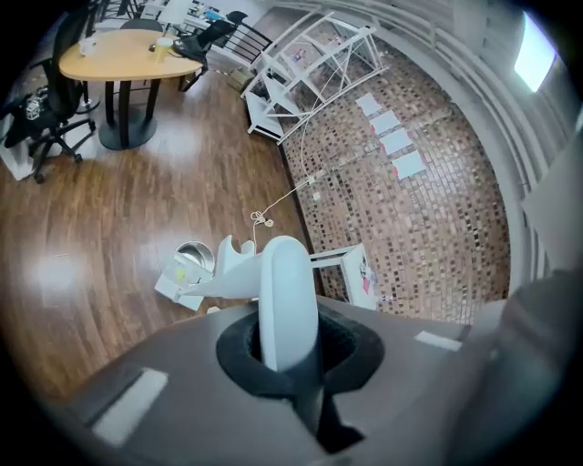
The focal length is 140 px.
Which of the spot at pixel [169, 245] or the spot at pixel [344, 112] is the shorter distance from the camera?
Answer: The closer one is the spot at pixel [169, 245].
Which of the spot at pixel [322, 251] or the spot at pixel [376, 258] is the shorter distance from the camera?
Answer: The closer one is the spot at pixel [376, 258].
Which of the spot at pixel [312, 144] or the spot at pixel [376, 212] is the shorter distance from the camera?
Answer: The closer one is the spot at pixel [376, 212].
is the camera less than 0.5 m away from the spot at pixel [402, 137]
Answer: no
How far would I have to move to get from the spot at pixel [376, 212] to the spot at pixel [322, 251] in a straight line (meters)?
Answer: 0.84 m
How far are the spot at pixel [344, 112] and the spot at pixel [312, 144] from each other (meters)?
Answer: Somewhere around 0.59 m.
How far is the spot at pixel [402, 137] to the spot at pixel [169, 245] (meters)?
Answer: Just about 2.27 m.
